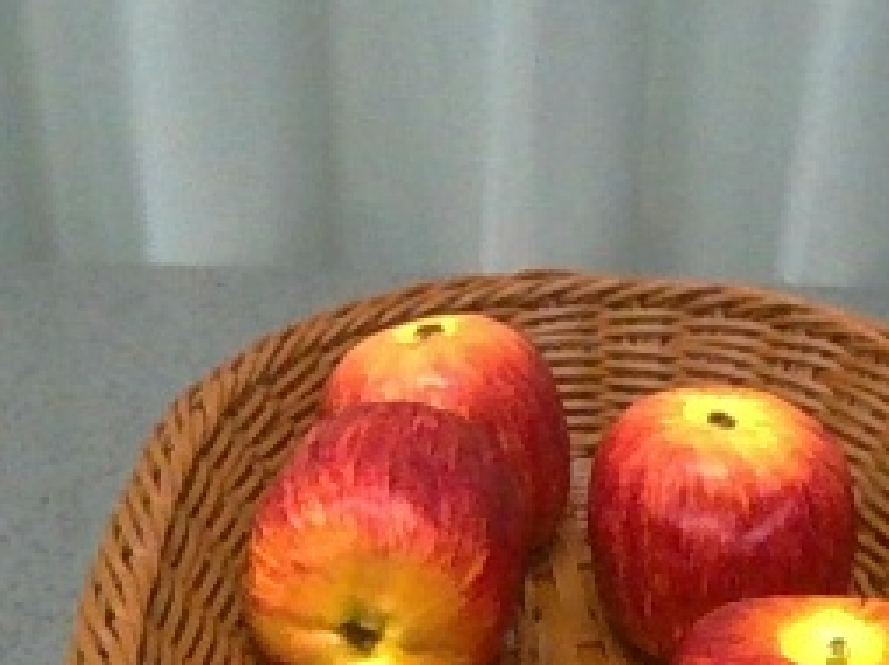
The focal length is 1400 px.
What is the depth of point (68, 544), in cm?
43.7
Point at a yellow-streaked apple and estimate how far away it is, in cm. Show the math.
Position in the image: (383, 533)
Opposite edges: (246, 563), (523, 563)
Size in the image = 523 - 246 = 277 px
Real size ≈ 6.4 cm
Depth = focal length × real size / size in the image = 1400 × 6.4 / 277 = 32.3 cm
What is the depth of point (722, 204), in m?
0.684
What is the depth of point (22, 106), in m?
0.679
